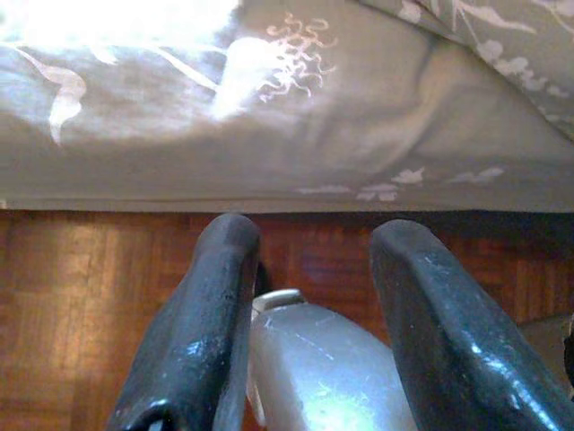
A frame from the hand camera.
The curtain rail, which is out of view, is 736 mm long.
Range to the spot at pixel (164, 32) in centimeters? Answer in JSON.
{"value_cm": 24.6}
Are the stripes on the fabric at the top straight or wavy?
It isn't striped; it has a pale plant-like pattern.
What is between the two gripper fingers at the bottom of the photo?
A rounded, shiny silver-grey object is between the two fingers.
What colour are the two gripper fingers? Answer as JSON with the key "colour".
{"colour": "black"}
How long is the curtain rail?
736 mm
